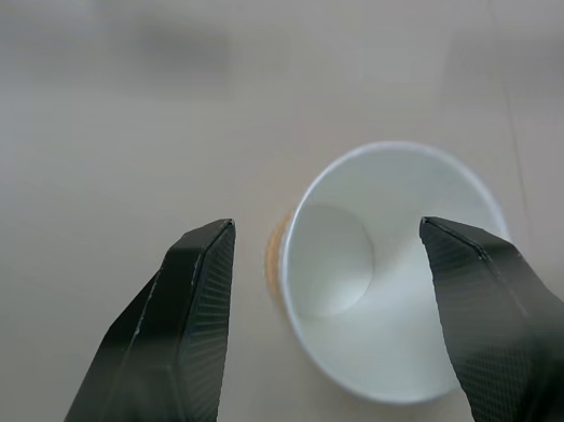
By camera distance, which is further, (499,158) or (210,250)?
(499,158)

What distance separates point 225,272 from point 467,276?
1.84 inches

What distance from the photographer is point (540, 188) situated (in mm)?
243

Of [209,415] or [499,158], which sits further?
[499,158]

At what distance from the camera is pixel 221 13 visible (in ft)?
0.671

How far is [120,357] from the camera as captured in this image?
61 millimetres

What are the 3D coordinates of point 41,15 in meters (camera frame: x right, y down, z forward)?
(-0.106, -0.087, 0.184)

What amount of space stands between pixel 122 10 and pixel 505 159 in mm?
216

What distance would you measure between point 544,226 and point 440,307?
190 mm

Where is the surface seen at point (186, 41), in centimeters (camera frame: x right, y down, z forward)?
(-4.6, -8.1, 20.0)

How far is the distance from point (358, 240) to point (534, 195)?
11.5cm

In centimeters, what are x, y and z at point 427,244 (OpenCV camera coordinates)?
(3.4, 0.8, 9.9)

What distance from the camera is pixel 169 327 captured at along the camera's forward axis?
0.063 meters

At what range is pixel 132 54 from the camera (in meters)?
0.194

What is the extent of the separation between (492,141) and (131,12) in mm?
201

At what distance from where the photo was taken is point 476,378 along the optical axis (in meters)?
0.075

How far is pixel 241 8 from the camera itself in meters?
0.207

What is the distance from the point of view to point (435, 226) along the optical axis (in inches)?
3.69

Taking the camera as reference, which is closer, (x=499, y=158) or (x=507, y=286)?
(x=507, y=286)

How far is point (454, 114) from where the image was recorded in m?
0.231
